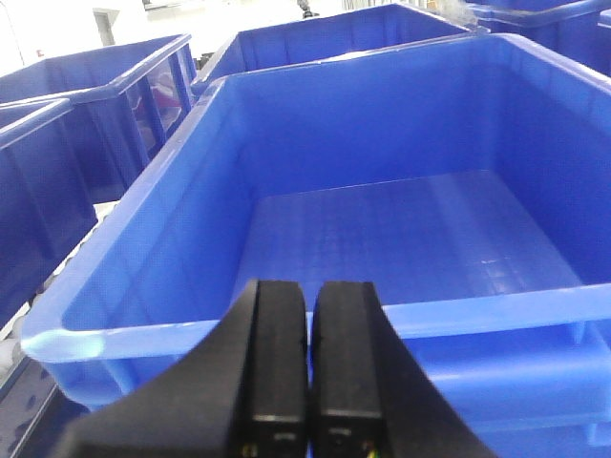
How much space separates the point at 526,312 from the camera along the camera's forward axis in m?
0.153

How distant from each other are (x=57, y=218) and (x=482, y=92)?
498 millimetres

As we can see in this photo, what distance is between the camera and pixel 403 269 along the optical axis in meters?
0.426

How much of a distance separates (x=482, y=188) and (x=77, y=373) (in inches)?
17.81

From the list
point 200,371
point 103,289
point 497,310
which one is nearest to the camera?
point 200,371

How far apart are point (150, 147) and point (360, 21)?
515 mm

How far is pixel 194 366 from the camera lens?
0.079 metres

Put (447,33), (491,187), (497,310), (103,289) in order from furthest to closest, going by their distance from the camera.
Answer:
(447,33) > (491,187) > (103,289) > (497,310)

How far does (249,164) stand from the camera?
564 millimetres

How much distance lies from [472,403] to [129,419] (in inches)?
5.69

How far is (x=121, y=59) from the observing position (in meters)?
0.924

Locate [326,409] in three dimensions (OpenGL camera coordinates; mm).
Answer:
(5, -32, -74)

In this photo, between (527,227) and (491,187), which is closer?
(527,227)

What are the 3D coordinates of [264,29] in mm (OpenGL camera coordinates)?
(-62, 363, -966)

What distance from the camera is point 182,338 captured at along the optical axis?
6.76 inches

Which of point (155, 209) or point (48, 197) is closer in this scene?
point (155, 209)

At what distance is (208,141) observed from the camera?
426 millimetres

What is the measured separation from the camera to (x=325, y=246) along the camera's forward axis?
47.9 cm

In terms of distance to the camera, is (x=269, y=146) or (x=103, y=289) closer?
(x=103, y=289)

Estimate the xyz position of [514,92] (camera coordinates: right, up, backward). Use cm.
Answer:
(21.4, 11.2, -46.4)

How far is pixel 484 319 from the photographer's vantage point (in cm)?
15.3

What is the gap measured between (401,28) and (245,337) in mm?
888

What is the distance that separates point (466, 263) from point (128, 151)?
1.465ft
